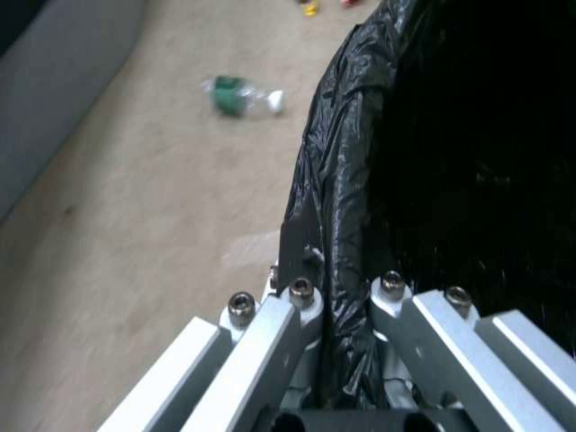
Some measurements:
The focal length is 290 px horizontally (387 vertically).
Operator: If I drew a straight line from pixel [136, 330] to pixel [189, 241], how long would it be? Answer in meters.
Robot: The direct distance between pixel [136, 330] and pixel [189, 241] works out to 0.131 meters.
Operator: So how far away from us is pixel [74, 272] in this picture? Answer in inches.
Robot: Pixel [74, 272] is at a depth of 19.9 inches.
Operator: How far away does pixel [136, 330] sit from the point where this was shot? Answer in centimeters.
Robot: Looking through the camera, pixel [136, 330] is about 44.1 centimeters away.
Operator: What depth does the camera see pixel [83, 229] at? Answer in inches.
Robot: Pixel [83, 229] lies at roughly 21.5 inches from the camera.
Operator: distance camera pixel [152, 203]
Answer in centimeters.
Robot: The distance between the lens and pixel [152, 203] is 55.3 centimeters.
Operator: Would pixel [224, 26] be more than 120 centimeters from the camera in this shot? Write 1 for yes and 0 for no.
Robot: 0
